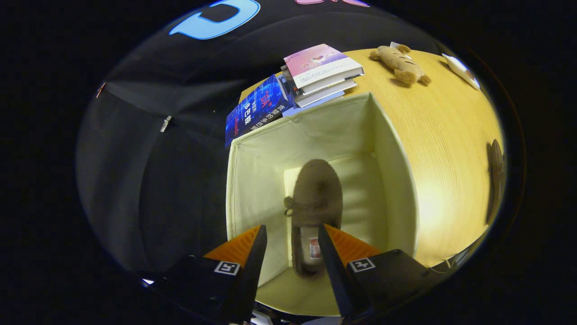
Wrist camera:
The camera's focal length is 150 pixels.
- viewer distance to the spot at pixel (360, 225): 0.231 meters
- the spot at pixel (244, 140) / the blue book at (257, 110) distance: 0.235 meters
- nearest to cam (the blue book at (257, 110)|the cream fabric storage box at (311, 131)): the cream fabric storage box
